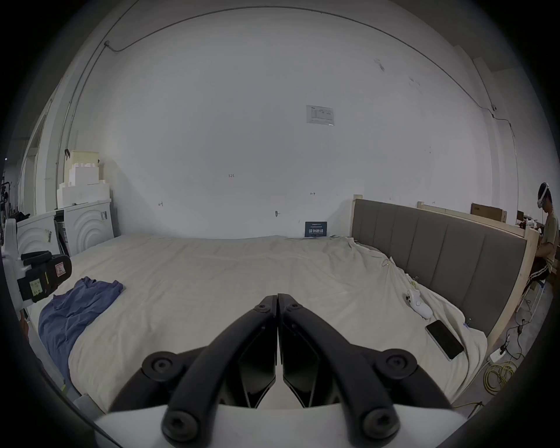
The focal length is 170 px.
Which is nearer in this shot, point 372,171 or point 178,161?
point 178,161

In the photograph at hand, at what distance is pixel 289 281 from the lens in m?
0.618

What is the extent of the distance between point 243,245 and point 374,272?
2.474ft

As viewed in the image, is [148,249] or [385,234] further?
[148,249]

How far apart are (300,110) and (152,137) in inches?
50.02

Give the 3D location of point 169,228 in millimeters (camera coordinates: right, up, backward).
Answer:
(-929, -35, -1199)

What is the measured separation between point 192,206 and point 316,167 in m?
1.008

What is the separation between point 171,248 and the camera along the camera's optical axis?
892mm

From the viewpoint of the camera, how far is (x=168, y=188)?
1137mm

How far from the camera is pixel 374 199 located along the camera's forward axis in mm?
1262

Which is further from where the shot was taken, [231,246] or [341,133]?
[341,133]

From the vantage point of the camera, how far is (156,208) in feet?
3.799

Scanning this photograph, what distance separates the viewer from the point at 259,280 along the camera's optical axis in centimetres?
61.8

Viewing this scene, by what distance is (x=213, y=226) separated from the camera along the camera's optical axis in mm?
1221

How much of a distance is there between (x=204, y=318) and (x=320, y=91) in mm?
1602

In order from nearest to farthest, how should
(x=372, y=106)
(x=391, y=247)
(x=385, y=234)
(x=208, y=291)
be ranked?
(x=208, y=291) < (x=391, y=247) < (x=385, y=234) < (x=372, y=106)

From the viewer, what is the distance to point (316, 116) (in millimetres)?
1097

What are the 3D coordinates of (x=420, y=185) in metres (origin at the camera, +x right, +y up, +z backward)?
(1.428, 0.398, -1.260)

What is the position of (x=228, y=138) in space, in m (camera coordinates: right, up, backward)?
(-0.384, 0.640, -1.098)

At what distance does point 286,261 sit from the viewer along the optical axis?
31.10 inches

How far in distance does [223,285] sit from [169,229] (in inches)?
38.45

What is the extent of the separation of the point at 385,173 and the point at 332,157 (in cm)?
53.0

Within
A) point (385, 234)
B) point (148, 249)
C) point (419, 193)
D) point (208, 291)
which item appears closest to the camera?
point (208, 291)
